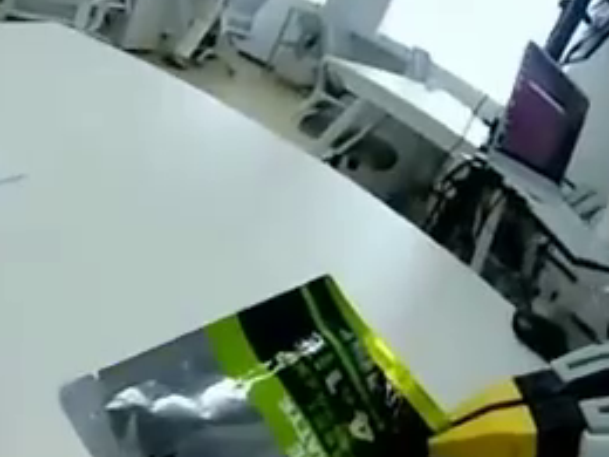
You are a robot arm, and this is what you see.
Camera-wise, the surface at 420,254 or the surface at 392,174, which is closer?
The surface at 420,254 is closer to the camera.
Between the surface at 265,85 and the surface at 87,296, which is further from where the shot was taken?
I think the surface at 265,85.
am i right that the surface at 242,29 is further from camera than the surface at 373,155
yep
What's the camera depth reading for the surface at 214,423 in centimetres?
Depth: 13cm.
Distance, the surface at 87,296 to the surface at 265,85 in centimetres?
Approximately 455cm.
